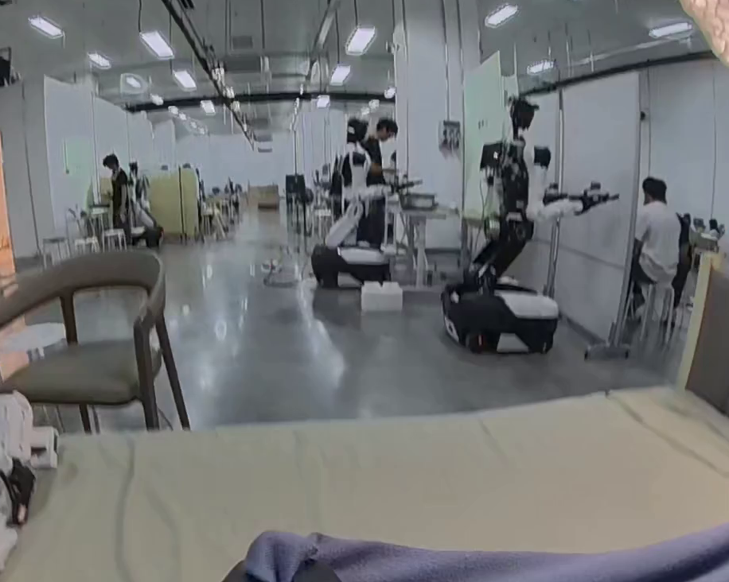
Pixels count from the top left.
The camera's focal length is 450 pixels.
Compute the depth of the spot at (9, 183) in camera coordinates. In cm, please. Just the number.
527.8
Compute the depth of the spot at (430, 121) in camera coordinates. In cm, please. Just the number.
579.0
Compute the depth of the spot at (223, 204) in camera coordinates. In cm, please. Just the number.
716.0
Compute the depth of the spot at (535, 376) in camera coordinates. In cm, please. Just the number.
239.3
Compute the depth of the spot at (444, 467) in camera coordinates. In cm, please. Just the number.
77.4
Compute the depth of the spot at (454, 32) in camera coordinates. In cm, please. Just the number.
553.3
